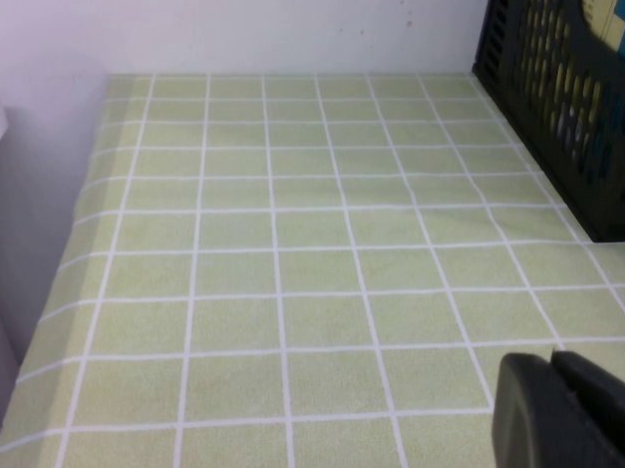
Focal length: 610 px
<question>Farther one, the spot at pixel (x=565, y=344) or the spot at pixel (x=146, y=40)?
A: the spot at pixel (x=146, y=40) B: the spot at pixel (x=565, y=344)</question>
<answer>A</answer>
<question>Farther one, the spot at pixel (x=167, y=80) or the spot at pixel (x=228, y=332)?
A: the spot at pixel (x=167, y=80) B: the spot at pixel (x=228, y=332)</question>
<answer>A</answer>
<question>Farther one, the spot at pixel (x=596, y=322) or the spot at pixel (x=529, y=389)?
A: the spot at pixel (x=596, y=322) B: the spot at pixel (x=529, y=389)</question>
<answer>A</answer>
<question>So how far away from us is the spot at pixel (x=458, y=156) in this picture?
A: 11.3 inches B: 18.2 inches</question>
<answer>B</answer>
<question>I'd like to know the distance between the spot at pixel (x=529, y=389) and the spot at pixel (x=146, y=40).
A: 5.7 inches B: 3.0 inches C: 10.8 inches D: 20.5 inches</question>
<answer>D</answer>
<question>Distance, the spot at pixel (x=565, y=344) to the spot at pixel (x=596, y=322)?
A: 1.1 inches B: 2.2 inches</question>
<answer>A</answer>
